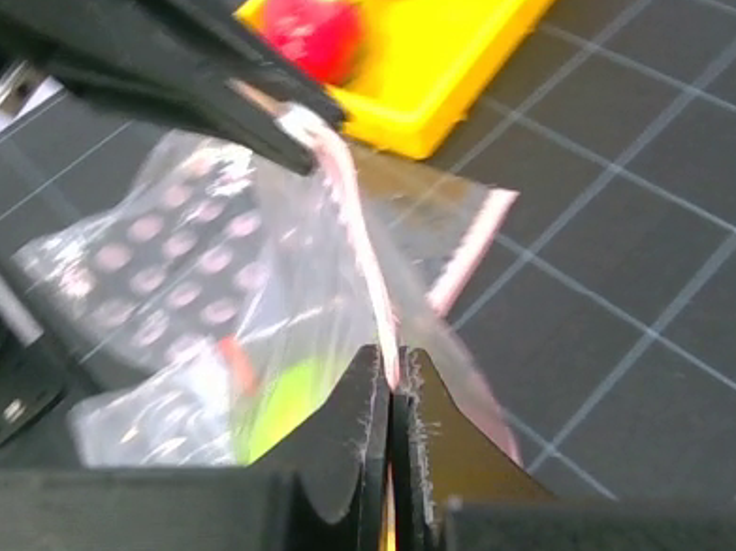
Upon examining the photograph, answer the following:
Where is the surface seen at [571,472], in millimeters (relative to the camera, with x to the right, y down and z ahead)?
(127, 123, 453)

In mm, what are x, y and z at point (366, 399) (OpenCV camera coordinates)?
(0, 19, 112)

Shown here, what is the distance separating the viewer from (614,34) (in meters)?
0.661

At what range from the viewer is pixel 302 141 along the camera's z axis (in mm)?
210

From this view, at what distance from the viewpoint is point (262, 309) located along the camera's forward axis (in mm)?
570

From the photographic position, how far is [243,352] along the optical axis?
1.814 ft

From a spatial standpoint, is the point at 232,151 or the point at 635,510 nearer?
the point at 635,510

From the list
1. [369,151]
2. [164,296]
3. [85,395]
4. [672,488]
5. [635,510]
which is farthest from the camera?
[369,151]

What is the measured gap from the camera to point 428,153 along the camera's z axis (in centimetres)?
62.6

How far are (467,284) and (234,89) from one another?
37.2cm

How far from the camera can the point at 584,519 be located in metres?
0.033

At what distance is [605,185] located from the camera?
57.0 cm

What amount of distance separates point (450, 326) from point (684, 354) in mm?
160

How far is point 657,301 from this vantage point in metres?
0.504

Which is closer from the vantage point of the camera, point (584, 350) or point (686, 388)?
point (686, 388)

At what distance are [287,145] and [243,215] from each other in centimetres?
43.7

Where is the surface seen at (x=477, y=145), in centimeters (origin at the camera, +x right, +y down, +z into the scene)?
(9.3, -11.0, 62.3)

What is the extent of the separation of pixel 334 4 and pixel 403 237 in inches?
8.63

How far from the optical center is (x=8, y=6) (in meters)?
0.165

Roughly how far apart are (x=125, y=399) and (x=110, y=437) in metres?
0.030

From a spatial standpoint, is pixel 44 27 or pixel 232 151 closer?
pixel 44 27

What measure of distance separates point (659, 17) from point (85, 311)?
0.567m

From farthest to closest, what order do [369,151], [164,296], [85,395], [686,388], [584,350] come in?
[369,151] > [164,296] > [85,395] > [584,350] > [686,388]
